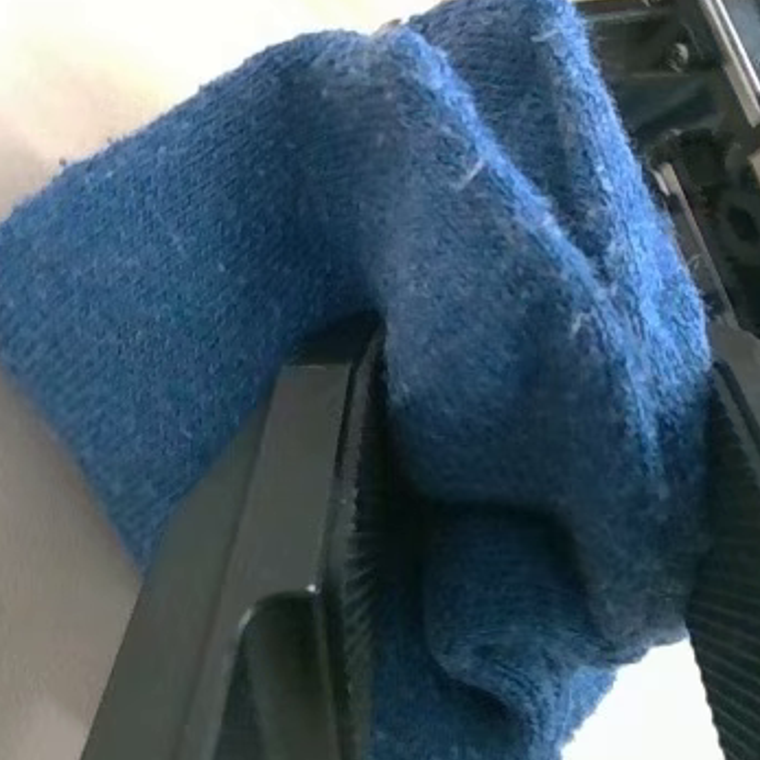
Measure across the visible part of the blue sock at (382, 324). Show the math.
Actual span ≈ 6.7 cm
Edge pixels: (212, 82), (621, 665)
Span in the image = sqrt((621 - 212)^2 + (665 - 82)^2) = 712 px
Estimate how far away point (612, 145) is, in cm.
7.4
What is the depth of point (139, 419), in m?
0.089
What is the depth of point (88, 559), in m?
0.090
